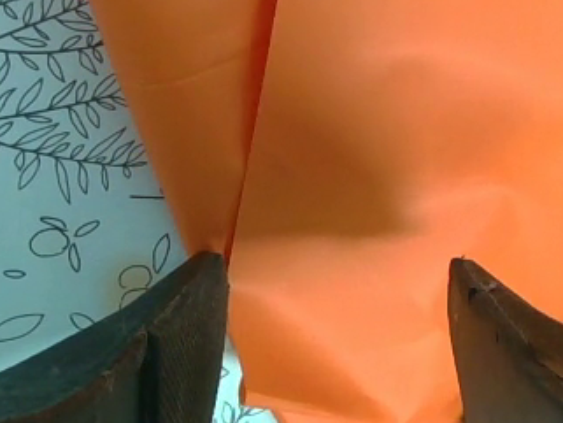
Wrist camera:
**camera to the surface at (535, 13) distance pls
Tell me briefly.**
145 mm.

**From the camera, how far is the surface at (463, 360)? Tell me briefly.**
The depth is 128 mm.

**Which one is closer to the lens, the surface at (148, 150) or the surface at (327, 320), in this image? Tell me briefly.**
The surface at (148, 150) is in front.

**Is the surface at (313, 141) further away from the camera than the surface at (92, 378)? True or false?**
true

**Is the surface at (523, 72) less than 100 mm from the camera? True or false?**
false

